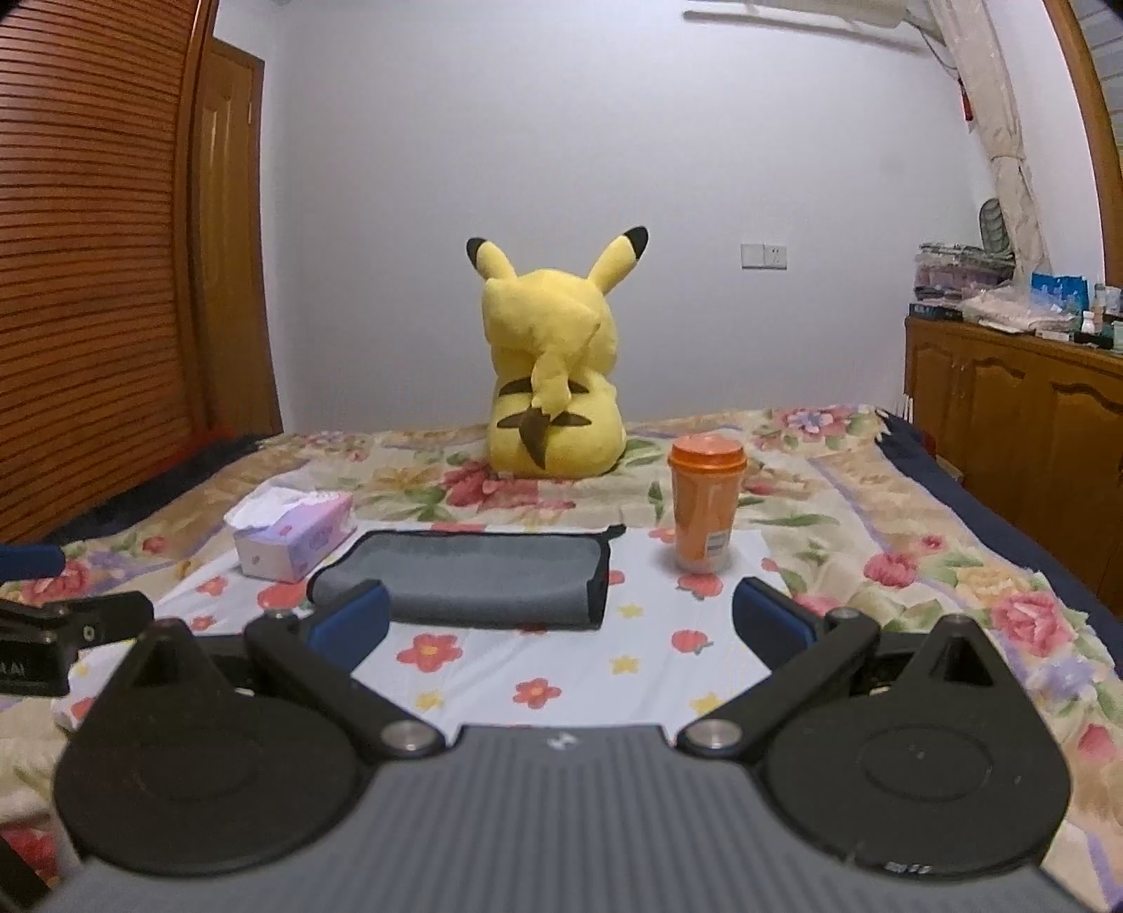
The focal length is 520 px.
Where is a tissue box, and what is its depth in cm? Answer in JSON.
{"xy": [286, 550], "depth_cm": 51.3}
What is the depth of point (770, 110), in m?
1.474
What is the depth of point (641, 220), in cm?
166.6
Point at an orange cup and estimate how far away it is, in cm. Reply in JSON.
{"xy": [707, 464], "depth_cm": 49.1}
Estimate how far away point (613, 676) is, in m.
0.384
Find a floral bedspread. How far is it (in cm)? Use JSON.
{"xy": [851, 534], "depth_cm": 60.9}
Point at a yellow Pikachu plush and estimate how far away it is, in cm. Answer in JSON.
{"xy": [547, 322], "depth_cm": 78.8}
